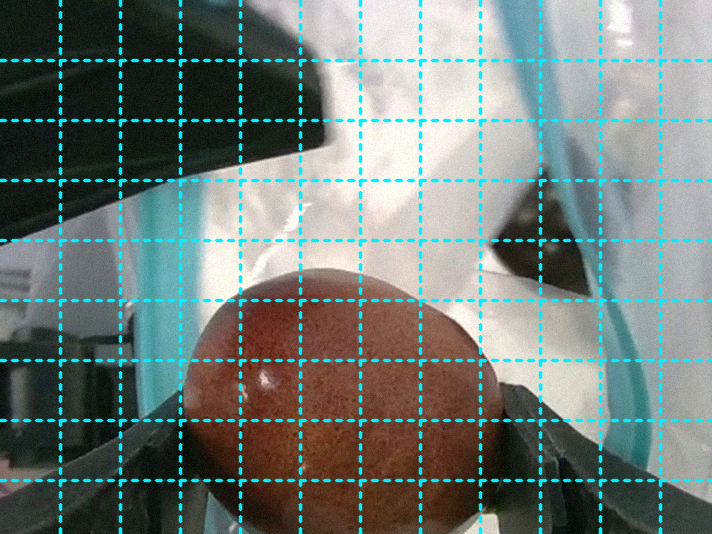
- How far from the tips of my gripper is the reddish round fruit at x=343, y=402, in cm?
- 4.4 cm
